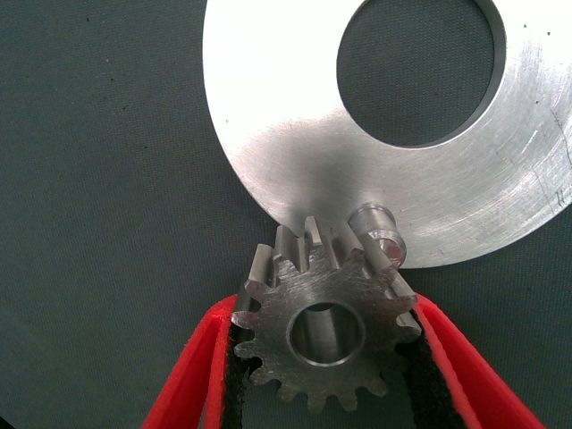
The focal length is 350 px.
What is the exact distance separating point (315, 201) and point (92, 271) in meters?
0.099

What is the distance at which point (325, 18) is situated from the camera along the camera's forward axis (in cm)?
10.5

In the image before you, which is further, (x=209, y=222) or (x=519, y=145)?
(x=209, y=222)

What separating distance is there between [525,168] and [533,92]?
24 mm

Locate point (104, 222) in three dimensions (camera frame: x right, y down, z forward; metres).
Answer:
(-0.074, 0.001, 0.138)

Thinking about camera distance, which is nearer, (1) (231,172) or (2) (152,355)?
(1) (231,172)

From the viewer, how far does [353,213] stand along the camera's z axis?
12.1 cm

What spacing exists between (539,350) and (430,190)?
8.5 centimetres

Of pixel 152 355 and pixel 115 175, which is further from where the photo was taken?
pixel 152 355

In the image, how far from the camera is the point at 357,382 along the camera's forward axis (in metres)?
0.078

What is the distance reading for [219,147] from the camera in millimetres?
124

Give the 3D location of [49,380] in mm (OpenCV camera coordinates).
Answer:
(-116, 77, 165)

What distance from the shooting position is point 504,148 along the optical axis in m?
0.111

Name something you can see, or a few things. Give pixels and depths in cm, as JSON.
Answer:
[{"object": "silvery gear", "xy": [326, 326], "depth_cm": 8.4}, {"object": "pin", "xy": [377, 228], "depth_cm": 11.1}]

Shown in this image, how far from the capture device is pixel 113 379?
0.161m

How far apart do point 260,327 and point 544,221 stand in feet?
0.348

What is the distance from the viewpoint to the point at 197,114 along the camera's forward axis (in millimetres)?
121

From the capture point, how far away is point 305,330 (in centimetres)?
8.3
